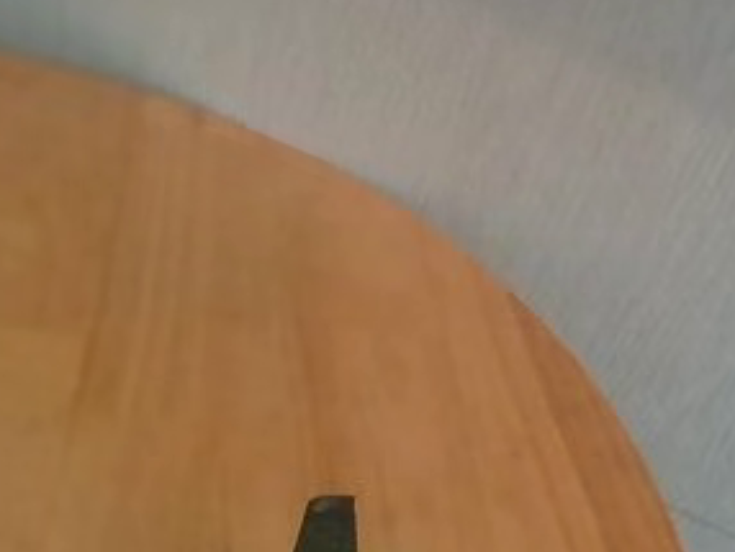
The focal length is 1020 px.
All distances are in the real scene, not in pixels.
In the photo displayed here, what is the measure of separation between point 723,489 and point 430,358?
0.236m

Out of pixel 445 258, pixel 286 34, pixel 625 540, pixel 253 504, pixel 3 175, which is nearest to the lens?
pixel 253 504

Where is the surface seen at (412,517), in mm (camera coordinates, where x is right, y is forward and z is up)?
(17, 367, -87)

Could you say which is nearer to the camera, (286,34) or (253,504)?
(253,504)

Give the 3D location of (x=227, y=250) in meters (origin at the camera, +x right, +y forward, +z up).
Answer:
(-0.064, 0.486, 0.012)

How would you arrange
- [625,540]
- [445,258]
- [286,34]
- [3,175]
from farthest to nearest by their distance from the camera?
1. [286,34]
2. [445,258]
3. [3,175]
4. [625,540]

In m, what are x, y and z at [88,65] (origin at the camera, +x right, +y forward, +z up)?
(-0.165, 0.630, 0.127)

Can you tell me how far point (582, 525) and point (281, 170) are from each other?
27.3 centimetres

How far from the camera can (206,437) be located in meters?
0.376

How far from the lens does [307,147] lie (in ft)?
1.953

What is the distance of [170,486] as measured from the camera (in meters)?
0.352

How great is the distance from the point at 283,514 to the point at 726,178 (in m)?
0.295

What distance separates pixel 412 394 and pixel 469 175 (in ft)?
0.577

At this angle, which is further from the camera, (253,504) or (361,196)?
(361,196)

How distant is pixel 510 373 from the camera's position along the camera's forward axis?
1.508ft

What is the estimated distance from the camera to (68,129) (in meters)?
0.544

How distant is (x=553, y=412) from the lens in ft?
1.454

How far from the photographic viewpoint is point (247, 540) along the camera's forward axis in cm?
34.0

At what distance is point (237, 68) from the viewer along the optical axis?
59.3 cm

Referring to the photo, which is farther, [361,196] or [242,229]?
[361,196]

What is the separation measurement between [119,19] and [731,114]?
353 millimetres

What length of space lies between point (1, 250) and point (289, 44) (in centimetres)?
20.9

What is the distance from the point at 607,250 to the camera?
549 millimetres
